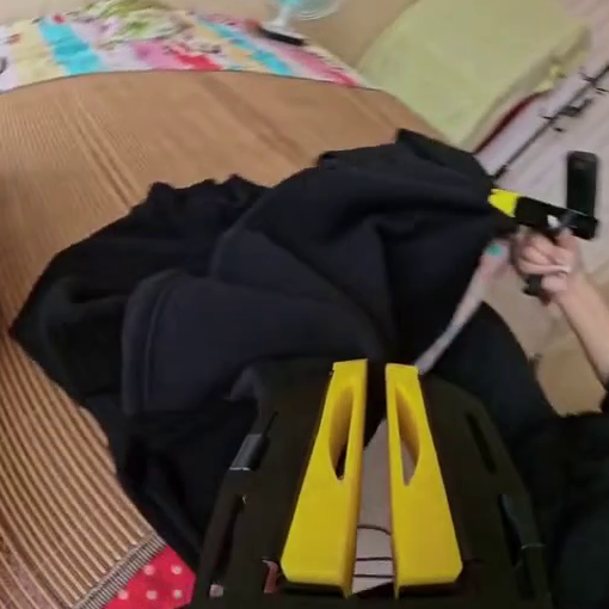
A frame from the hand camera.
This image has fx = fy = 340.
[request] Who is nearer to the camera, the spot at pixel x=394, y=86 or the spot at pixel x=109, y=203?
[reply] the spot at pixel x=109, y=203
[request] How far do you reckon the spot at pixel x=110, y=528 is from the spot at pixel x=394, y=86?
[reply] 273cm
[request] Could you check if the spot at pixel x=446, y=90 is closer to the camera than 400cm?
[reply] yes
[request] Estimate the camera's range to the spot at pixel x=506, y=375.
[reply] 58cm
